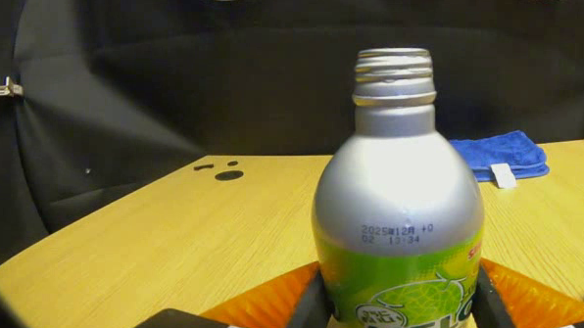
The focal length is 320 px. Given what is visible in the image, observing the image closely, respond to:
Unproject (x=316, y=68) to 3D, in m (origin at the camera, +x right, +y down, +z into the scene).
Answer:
(0.036, -0.187, 0.522)

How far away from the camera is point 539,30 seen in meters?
0.386

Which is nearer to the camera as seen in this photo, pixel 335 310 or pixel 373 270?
pixel 373 270

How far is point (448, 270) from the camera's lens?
3.51 inches

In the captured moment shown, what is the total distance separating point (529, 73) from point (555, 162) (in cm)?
20.0

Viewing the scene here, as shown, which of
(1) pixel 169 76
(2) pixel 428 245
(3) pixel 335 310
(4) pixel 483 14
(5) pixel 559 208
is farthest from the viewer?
(1) pixel 169 76

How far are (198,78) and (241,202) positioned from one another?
0.290 meters

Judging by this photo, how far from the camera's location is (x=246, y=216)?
41.1 centimetres

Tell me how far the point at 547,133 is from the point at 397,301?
2.040 ft

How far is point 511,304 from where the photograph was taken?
0.084 meters

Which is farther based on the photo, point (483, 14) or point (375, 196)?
point (483, 14)

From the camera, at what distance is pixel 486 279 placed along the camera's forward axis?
10.7 cm

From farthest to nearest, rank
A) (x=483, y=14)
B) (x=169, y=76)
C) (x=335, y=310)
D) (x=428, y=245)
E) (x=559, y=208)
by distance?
(x=169, y=76)
(x=483, y=14)
(x=559, y=208)
(x=335, y=310)
(x=428, y=245)

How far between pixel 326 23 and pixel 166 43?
1.069 feet

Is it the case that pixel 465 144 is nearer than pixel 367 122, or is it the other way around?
pixel 367 122

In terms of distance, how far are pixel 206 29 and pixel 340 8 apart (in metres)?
0.253

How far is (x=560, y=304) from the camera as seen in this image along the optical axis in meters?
0.072

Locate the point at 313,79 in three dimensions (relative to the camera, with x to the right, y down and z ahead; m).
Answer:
(0.033, -0.166, 0.534)

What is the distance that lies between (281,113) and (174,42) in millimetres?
270

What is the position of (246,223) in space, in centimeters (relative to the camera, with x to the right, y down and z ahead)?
(-6.1, 8.5, 39.0)

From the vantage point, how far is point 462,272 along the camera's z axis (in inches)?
3.60

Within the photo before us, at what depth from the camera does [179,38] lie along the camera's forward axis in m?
0.544

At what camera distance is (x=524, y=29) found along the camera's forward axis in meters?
0.394
